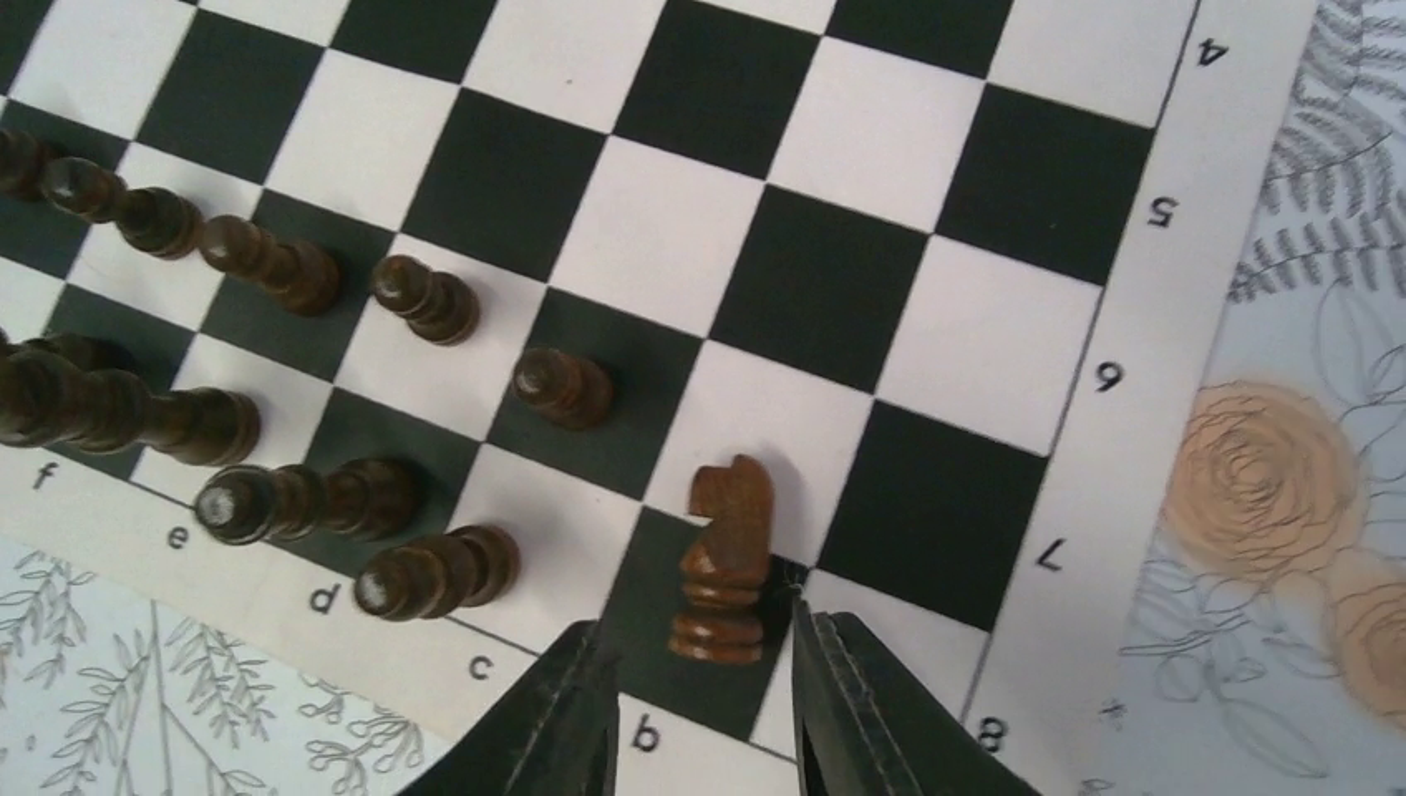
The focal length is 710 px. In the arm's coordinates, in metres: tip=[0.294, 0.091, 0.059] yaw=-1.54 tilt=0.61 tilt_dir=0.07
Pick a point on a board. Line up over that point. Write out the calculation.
Board: at (871, 216)
Spot straight below the gripper: (729, 622)
Offset right in the image: about 0.032 m
Offset up in the image: about 0.082 m
Image right, in the arm's axes = (cos(yaw), sin(yaw)) = (cos(-1.54), sin(-1.54)) = (0.031, -1.000)
Image up, in the arm's axes = (-sin(yaw), cos(yaw)) = (1.000, 0.031)
Move = offset right * image right + offset up * image up = 0.032 * (0.031, -1.000) + 0.082 * (1.000, 0.031) = (0.083, -0.029) m
New position = tip + move = (0.294, 0.091) + (0.083, -0.029) = (0.377, 0.062) m
Distance to move = sqrt(0.083^2 + (-0.029)^2) = 0.088 m
Lined up before moving (within 0.02 m)? 0.088 >= 0.02, so no
